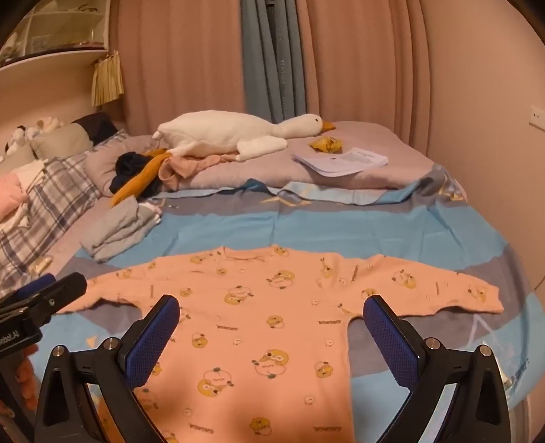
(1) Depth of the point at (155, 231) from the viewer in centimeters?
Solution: 57.2
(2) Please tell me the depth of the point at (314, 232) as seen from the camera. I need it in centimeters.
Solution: 50.1
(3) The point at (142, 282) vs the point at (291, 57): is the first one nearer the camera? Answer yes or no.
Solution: Yes.
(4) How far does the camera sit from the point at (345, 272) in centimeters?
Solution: 37.4
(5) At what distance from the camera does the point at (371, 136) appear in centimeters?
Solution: 102.8
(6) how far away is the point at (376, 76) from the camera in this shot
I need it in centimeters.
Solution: 110.8
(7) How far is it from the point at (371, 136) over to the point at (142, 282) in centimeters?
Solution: 117.2
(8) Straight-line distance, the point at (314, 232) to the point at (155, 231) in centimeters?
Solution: 43.9
